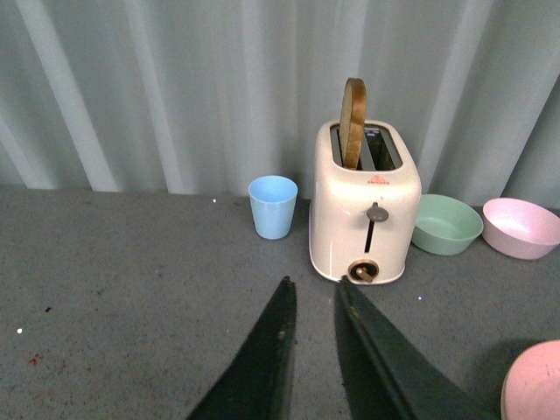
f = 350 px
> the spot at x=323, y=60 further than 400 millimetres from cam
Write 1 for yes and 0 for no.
1
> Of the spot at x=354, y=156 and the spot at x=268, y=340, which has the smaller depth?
Going with the spot at x=268, y=340.
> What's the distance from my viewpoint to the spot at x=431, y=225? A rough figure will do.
About 612 millimetres.
